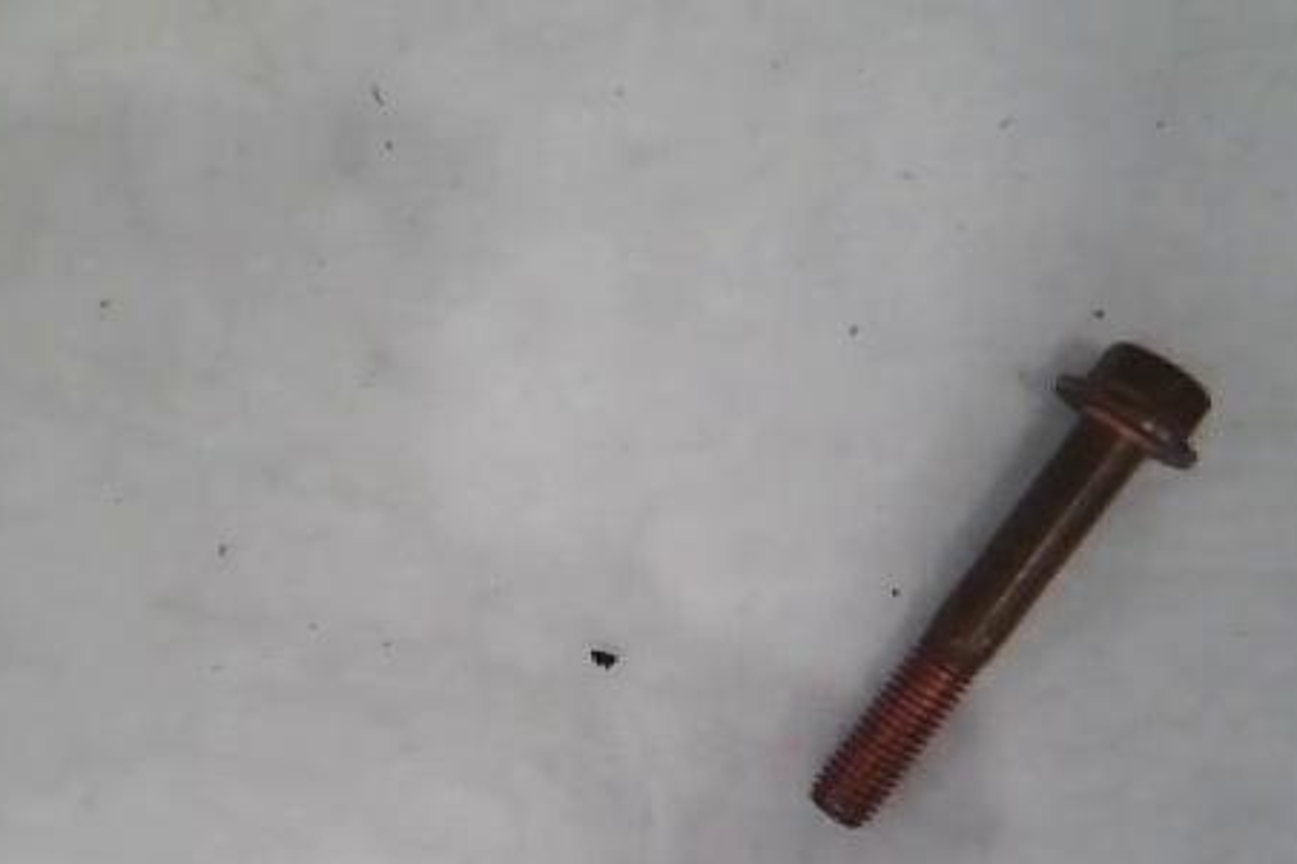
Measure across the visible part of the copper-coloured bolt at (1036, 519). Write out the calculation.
Actual span ≈ 6.3 cm
Edge pixels: (855, 720), (1175, 367)
Span in the image = √((1175 − 855)² + (720 − 367)²) = 476 px
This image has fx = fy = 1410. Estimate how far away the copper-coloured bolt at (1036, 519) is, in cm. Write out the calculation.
Distance from the camera = focal length × actual span ÷ span in the image = 1410 × 6.3 ÷ 476 = 18.7 cm
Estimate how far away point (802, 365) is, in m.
0.206
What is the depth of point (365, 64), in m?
0.218
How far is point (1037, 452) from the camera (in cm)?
20.0
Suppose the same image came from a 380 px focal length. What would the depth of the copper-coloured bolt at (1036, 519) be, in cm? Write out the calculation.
Distance from the camera = focal length × actual span ÷ span in the image = 380 × 6.3 ÷ 476 = 5.0 cm
